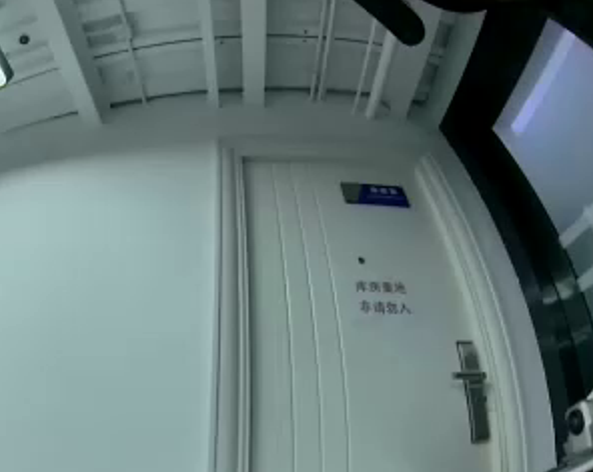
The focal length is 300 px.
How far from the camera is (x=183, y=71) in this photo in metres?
1.615

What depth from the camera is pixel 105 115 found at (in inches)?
61.91

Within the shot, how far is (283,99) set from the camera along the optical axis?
1.856 meters

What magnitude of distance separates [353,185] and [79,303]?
4.175ft

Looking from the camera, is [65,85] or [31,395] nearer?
[31,395]

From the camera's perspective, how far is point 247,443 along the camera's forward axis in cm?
72.3

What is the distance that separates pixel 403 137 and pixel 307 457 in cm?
168.0

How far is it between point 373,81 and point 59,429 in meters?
2.245

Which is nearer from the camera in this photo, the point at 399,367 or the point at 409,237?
the point at 399,367

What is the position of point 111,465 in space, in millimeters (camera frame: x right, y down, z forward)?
(-499, 637, 572)

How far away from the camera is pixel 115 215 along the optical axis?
1.140 meters

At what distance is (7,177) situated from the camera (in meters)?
1.225

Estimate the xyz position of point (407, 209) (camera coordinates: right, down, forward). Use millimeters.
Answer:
(503, -134, 1478)

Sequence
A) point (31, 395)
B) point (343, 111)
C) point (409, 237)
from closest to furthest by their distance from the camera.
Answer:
point (31, 395)
point (409, 237)
point (343, 111)

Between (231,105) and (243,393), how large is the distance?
5.086 feet

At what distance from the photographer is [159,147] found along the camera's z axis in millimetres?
1447

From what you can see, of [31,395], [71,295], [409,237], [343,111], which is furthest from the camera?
[343,111]

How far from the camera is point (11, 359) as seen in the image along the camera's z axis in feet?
2.221

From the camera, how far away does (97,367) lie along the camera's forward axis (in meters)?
0.745

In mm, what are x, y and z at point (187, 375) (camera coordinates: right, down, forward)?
(-315, 412, 800)

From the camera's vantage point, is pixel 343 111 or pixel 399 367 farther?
pixel 343 111

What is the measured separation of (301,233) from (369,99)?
108.2cm

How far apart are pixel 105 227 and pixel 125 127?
2.424 feet
